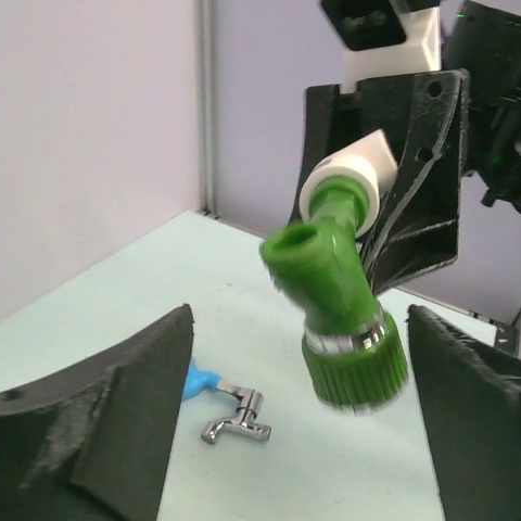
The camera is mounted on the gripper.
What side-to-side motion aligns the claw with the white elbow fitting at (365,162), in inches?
Right: 1.3 in.

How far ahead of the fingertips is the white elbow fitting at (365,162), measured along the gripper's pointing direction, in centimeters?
Approximately 9.3 cm.

